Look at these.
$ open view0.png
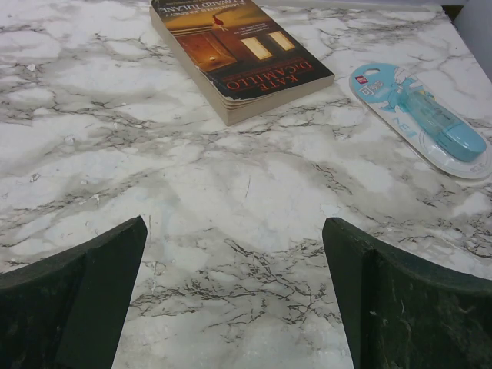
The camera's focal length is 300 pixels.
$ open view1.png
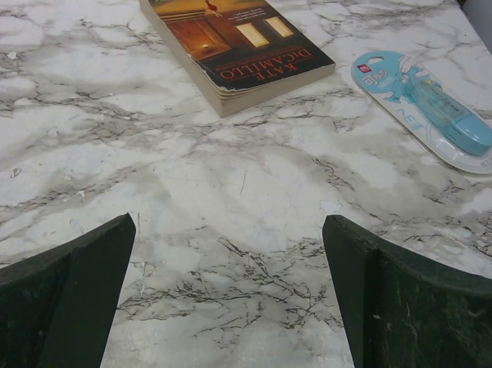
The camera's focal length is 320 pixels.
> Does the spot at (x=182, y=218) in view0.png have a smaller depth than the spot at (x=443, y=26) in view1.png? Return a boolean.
true
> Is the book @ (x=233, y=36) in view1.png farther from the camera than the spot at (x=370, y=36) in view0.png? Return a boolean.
false
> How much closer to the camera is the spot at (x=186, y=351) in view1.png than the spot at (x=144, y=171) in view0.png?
6.7 centimetres
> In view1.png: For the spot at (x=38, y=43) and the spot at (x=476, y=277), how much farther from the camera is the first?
about 25.2 centimetres
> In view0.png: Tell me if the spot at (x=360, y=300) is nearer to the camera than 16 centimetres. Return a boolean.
true
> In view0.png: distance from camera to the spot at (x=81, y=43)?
about 34.7 centimetres
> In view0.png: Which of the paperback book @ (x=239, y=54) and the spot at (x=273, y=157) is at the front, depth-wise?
the spot at (x=273, y=157)
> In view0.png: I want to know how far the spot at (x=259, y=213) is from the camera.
about 23.9 centimetres
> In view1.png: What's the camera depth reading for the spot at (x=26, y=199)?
about 23.4 centimetres
